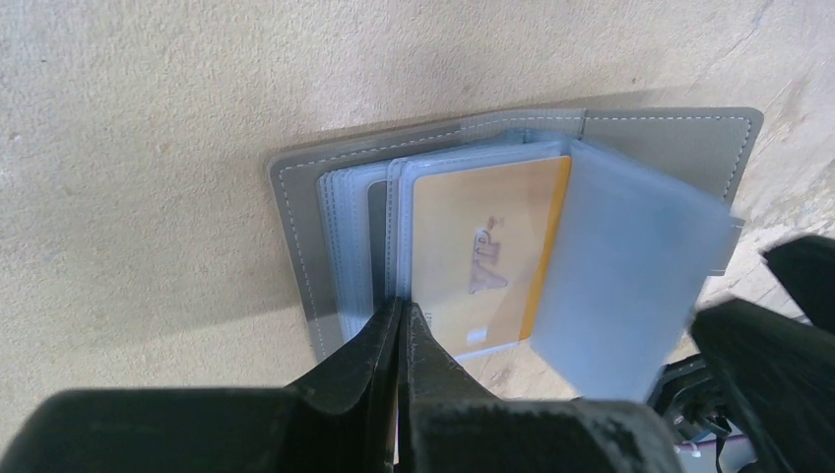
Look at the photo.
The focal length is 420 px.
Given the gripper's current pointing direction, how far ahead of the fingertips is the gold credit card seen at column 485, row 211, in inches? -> around 0.6 in
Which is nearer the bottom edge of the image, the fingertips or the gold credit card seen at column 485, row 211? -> the fingertips
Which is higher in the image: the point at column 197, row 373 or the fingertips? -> the fingertips
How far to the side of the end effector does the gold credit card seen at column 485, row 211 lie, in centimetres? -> right: 2.7 cm
